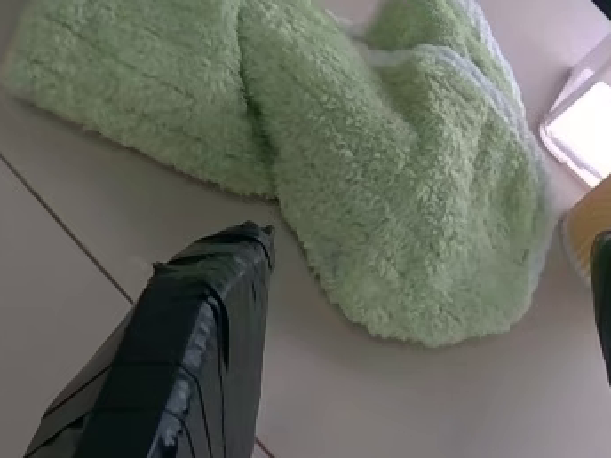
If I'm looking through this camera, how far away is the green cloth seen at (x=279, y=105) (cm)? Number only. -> 22
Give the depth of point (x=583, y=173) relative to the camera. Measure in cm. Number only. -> 34
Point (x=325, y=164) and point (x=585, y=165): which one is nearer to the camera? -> point (x=325, y=164)
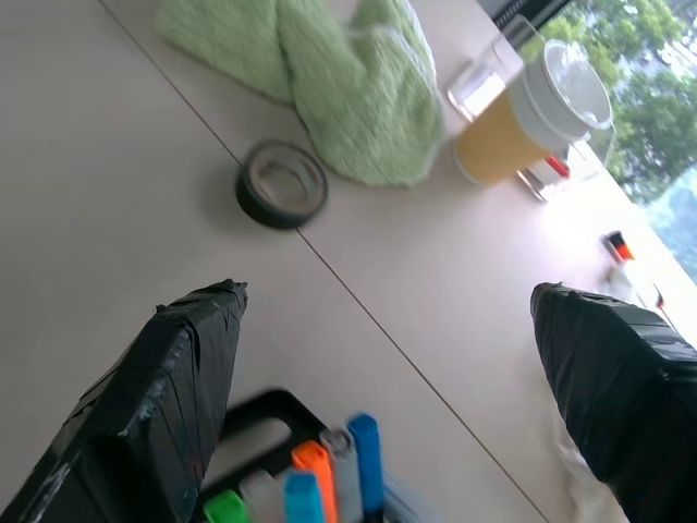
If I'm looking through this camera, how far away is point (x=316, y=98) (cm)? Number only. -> 27
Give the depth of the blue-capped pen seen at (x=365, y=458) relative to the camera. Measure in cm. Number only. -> 14
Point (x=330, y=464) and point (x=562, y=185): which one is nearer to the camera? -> point (x=330, y=464)
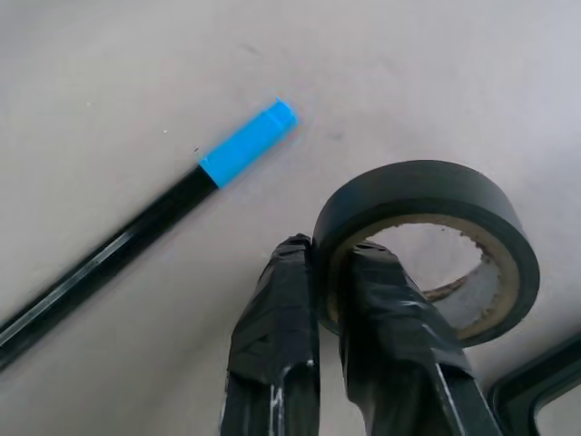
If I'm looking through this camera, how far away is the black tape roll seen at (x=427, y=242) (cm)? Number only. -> 11
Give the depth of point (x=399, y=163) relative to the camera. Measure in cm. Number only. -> 8
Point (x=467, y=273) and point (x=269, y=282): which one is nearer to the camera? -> point (x=269, y=282)
